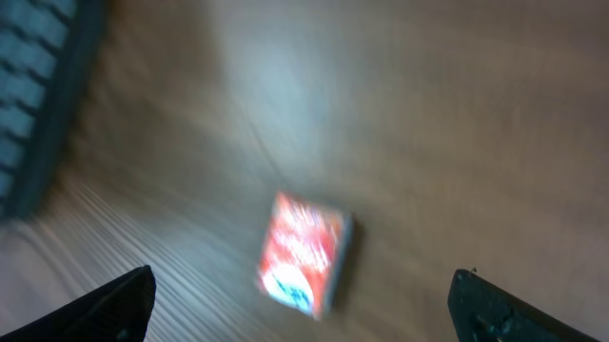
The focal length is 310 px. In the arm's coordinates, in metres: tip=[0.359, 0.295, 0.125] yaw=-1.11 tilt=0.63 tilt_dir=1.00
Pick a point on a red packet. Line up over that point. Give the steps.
Red packet: at (309, 229)
Spot straight below the gripper: (370, 235)
Error right in the picture ≈ -0.038 m
Error up in the picture ≈ 0.006 m
Picture right, in the arm's axes = (cos(yaw), sin(yaw)) = (cos(-1.11), sin(-1.11)) = (0.445, -0.896)
Picture up, in the arm's axes = (-sin(yaw), cos(yaw)) = (0.896, 0.445)
Move = error right × picture right + error up × picture up = -0.038 × (0.445, -0.896) + 0.006 × (0.896, 0.445) = (-0.012, 0.037) m
New position = tip + move = (0.359, 0.295) + (-0.012, 0.037) = (0.347, 0.332) m
Length of the move = √((-0.012)² + 0.037²) = 0.039 m
Already lined up (within 0.02 m)? 0.039 ≥ 0.02, so no
